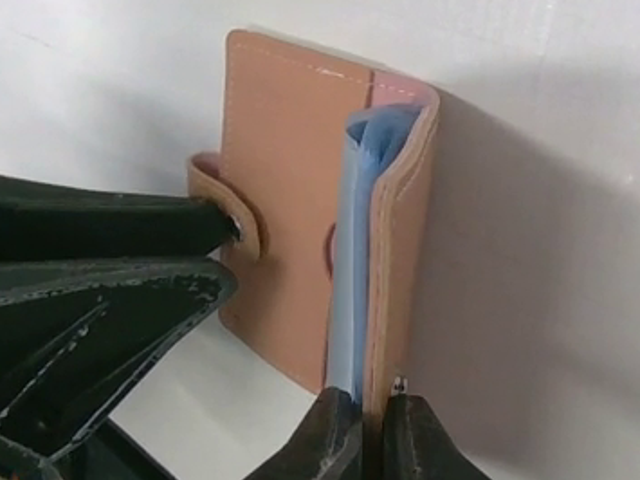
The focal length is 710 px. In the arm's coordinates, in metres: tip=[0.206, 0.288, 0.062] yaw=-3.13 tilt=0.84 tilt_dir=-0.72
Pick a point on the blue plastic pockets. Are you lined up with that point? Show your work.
Blue plastic pockets: pixel (350, 249)
Where the gripper would land if lowered straight down: (503, 335)
Offset right in the image ≈ 0.007 m, ignoring height (the point only appears left of the landing spot because of the viewpoint)
Offset up in the image ≈ 0.038 m
Image right, in the arm's axes = (cos(yaw), sin(yaw)) = (cos(-3.13), sin(-3.13)) = (-1.000, -0.012)
Image up, in the arm's axes = (-sin(yaw), cos(yaw)) = (0.012, -1.000)
Move = offset right · image right + offset up · image up = 0.007 · (-1.000, -0.012) + 0.038 · (0.012, -1.000) = (-0.007, -0.038) m
Goal = tip + move = (0.206, 0.288) + (-0.007, -0.038) = (0.199, 0.250) m
Length of the move = √((-0.007)² + (-0.038)²) = 0.039 m
Lined up (within 0.02 m)? 0.039 ≥ 0.02, so no
